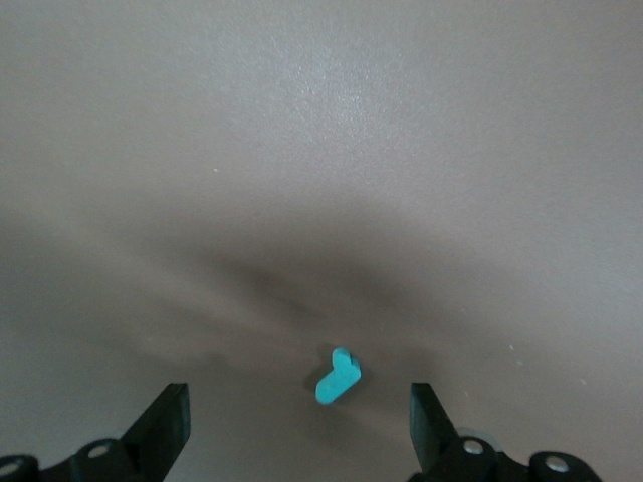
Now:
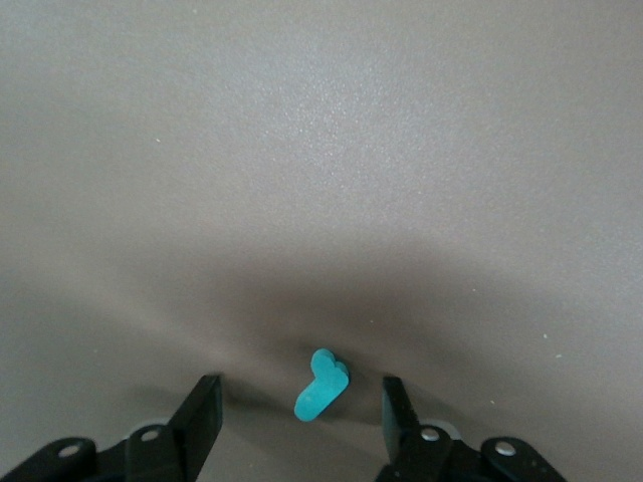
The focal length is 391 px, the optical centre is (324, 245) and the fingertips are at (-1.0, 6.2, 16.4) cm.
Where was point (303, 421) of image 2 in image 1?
[322, 403]
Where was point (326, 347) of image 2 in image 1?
[342, 346]
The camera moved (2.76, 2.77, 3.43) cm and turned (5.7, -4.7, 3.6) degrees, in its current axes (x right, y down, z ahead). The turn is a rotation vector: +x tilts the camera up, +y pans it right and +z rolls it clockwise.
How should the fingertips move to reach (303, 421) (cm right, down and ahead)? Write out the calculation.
Same point in image 1: (322, 403)
Lens distortion: small
With the camera's turn undone = (322, 403) rotated by (-5.7, 4.7, -3.6) degrees = (367, 450)
Disparity in x = 367 - 303 = 64 px
Pixels from centre = 367 - 324 = 43 px
Depth = (focal length * move right - pixels from centre * move ahead) / disparity = (391 * 2.76 - 43 * 3.43) / 64 = (1079.16 - 147.49) / 64 = 931.67 / 64 = 14.6 cm
Right of the camera = (x - centre x) * depth / focal length = (303 - 324) * 14.6 / 391 = -0.8 cm
Down from the camera = (y - centre y) * depth / focal length = (421 - 245) * 14.6 / 391 = 6.6 cm
From the fingertips = (right, down, depth) - fingertips = (-0.8, 6.6, 14.6) - (-1.0, 6.2, 16.4) = (0.2, 0.4, -1.8) cm
Would the fingertips close on that exact spot? yes
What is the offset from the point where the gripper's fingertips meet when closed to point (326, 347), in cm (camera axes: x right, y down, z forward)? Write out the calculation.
Same point in image 1: (342, 346)
Lens distortion: small
With the camera's turn undone = (342, 346) rotated by (-5.7, 4.7, -3.6) degrees = (383, 387)
Disparity in x = 383 - 326 = 57 px
Pixels from centre = 383 - 324 = 59 px
Depth = (focal length * move right - pixels from centre * move ahead) / disparity = (391 * 2.76 - 59 * 3.43) / 57 = (1079.16 - 202.37) / 57 = 876.79 / 57 = 15.4 cm
Right of the camera = (x - centre x) * depth / focal length = (326 - 324) * 15.4 / 391 = 0.1 cm
Down from the camera = (y - centre y) * depth / focal length = (347 - 245) * 15.4 / 391 = 4.0 cm
From the fingertips = (right, down, depth) - fingertips = (0.1, 4.0, 15.4) - (-1.0, 6.2, 16.4) = (1.1, -2.2, -1.0) cm
Would the fingertips close on that exact spot? no
